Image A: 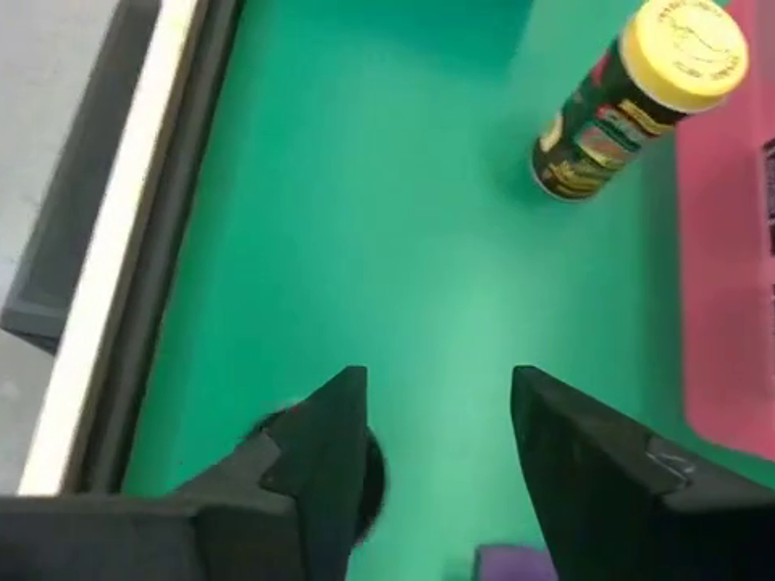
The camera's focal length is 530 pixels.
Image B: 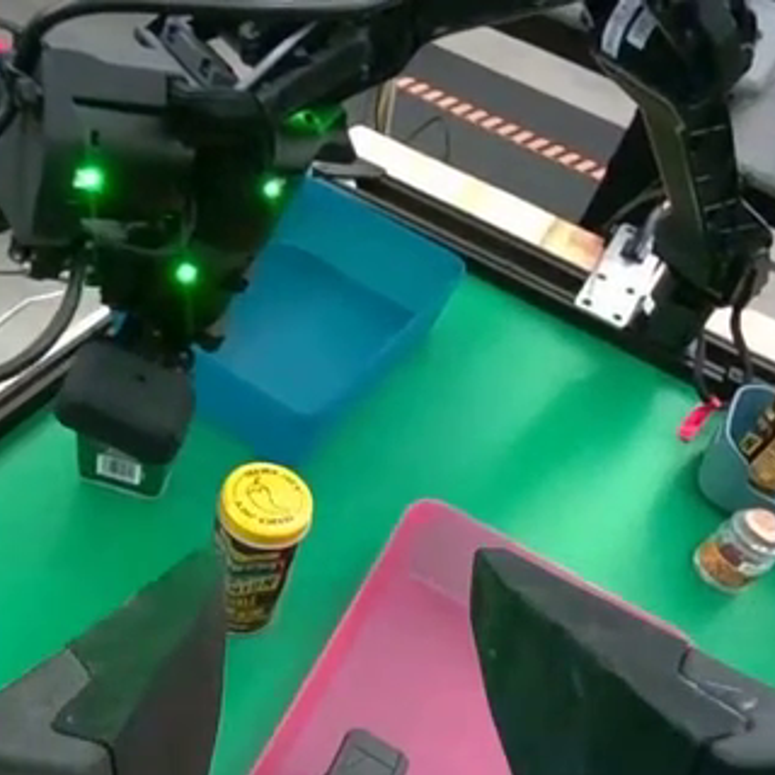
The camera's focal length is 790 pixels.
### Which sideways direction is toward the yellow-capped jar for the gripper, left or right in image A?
Right

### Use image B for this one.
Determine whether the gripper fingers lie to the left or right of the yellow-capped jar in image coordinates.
Right

